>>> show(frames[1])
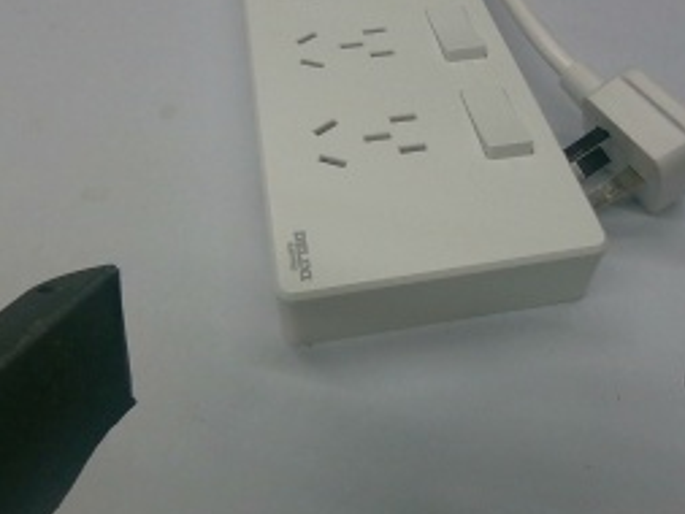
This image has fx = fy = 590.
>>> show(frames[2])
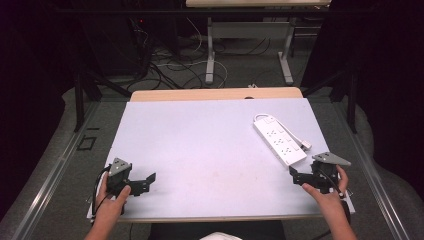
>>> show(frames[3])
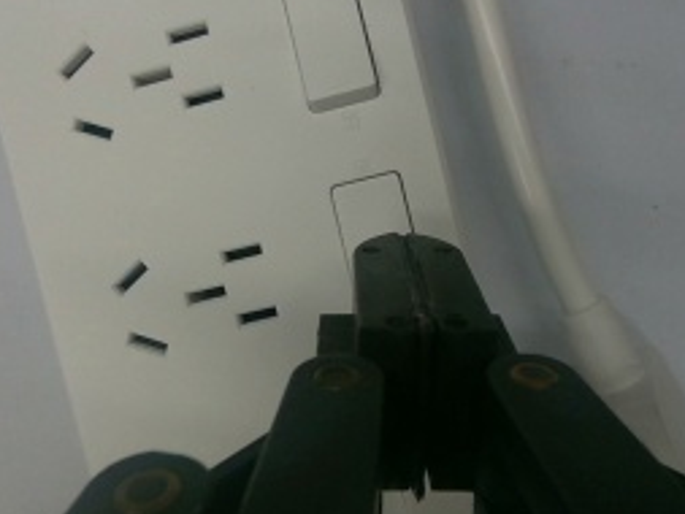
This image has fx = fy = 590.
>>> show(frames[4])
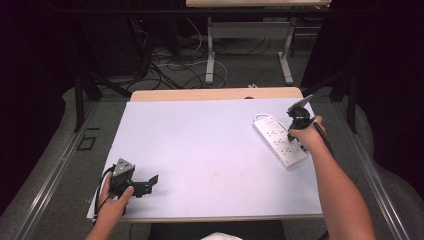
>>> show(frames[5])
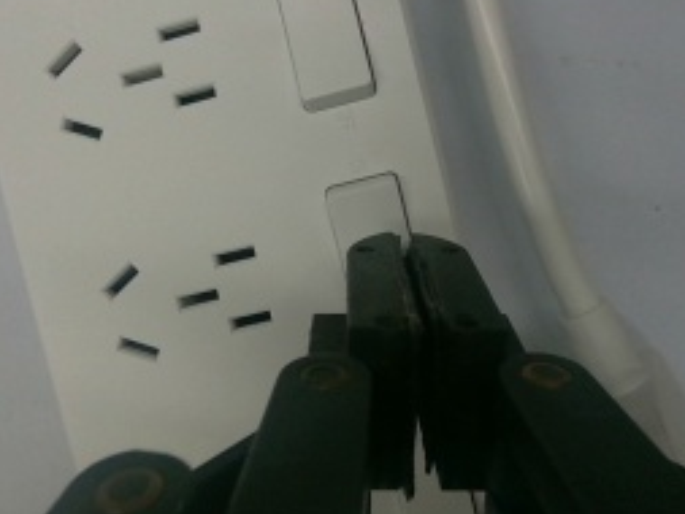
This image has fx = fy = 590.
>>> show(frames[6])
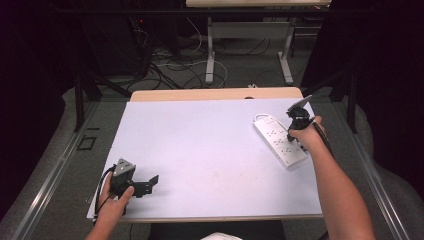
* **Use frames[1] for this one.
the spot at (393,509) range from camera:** 13.8cm
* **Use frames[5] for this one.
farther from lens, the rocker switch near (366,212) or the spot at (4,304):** The spot at (4,304)
